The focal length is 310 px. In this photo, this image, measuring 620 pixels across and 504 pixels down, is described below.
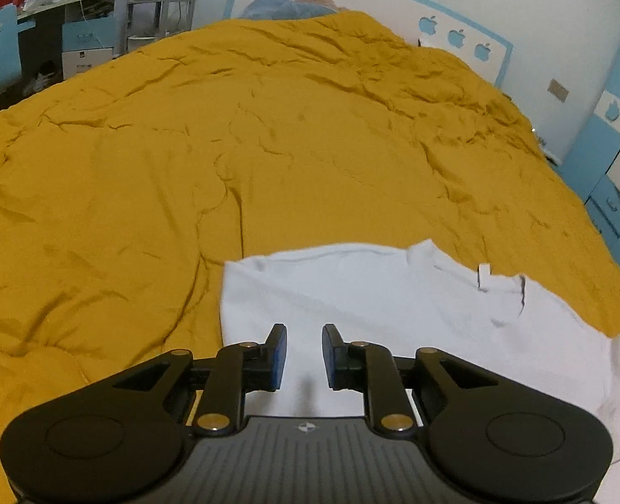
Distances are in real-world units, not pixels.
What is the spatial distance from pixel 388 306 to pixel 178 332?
6.69 inches

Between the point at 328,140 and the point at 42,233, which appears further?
the point at 328,140

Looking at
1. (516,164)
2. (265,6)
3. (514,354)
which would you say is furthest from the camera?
(265,6)

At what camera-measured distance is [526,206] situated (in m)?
0.510

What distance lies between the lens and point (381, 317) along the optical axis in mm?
248

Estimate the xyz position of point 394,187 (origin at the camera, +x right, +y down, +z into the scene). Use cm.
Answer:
(11.6, -8.8, 41.2)

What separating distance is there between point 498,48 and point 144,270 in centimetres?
193.5

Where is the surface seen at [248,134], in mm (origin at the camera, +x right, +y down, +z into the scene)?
(-88, -169, 420)

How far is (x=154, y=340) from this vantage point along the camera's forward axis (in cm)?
19.0

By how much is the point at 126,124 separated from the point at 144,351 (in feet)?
1.161

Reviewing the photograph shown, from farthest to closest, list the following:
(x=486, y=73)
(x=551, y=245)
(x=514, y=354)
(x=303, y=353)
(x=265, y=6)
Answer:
(x=486, y=73), (x=265, y=6), (x=551, y=245), (x=514, y=354), (x=303, y=353)

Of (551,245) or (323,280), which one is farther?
(551,245)

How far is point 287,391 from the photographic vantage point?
18.6cm

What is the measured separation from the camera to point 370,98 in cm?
74.2

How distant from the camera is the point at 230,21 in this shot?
2.684 feet

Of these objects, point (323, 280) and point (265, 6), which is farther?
point (265, 6)

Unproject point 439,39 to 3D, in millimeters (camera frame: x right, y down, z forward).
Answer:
(692, -1128, 1267)

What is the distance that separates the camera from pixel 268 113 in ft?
1.610

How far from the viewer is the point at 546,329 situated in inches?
11.33

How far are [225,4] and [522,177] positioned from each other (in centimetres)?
166.1

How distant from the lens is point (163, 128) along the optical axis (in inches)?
15.04

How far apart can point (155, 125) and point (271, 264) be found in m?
0.297

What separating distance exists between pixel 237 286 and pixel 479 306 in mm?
241
